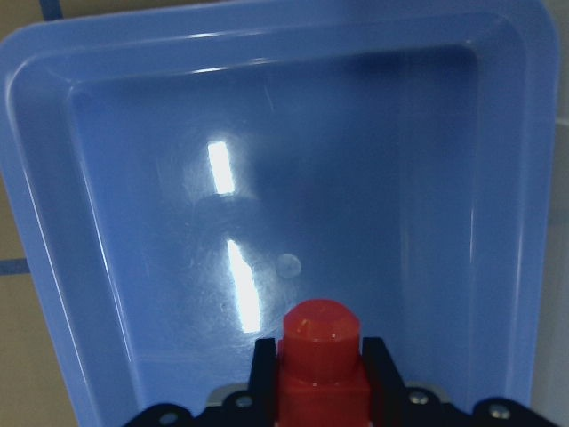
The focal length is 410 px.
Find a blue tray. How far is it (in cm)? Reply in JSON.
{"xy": [218, 165], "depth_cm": 22.7}
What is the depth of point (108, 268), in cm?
24.7
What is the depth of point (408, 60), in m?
0.21
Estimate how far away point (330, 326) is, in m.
0.13
